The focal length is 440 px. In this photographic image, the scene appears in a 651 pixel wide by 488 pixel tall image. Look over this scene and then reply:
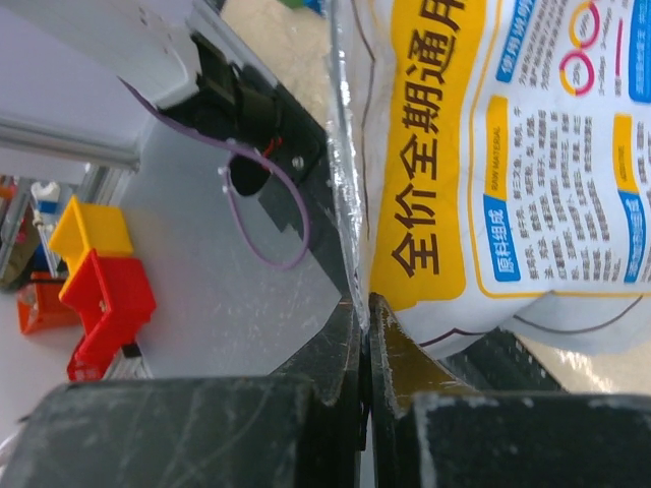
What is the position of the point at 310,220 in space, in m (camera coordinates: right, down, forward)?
(-0.016, -0.027, 0.517)

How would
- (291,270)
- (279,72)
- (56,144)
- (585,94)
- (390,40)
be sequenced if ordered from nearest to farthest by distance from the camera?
(390,40), (585,94), (291,270), (279,72), (56,144)

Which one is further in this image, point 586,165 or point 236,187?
point 236,187

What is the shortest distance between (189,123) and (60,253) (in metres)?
0.61

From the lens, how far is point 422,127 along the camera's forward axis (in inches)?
6.10

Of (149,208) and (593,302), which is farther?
(149,208)

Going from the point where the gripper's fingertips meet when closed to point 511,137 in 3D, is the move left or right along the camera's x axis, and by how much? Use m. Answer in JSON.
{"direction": "right", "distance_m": 0.058}

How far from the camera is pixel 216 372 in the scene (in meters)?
0.63

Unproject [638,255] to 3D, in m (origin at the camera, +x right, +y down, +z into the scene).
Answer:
(0.132, 0.005, 0.173)

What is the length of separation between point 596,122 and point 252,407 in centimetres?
19.3

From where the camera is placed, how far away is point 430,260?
0.506 feet

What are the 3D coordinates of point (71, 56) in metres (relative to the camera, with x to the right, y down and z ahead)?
(-0.375, -0.279, 0.695)

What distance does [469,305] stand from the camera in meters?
0.16

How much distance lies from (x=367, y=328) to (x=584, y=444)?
3.19 inches

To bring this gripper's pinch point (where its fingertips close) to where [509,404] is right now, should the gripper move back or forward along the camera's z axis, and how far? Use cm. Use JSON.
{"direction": "back", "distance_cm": 11.6}

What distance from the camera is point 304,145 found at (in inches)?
20.59

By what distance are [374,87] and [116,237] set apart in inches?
31.39

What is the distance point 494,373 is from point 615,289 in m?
0.21

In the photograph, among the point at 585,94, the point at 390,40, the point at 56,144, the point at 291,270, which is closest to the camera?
the point at 390,40

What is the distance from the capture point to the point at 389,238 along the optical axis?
15.0 cm

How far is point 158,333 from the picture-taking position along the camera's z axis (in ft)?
2.46

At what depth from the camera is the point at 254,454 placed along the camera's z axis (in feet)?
0.10

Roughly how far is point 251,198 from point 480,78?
0.46m

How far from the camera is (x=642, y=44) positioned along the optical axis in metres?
0.17

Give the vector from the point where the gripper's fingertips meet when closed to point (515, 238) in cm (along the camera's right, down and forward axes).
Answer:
(5.9, -3.0, 1.6)

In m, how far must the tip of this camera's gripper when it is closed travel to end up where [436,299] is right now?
0.03

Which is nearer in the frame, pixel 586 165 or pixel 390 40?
pixel 390 40
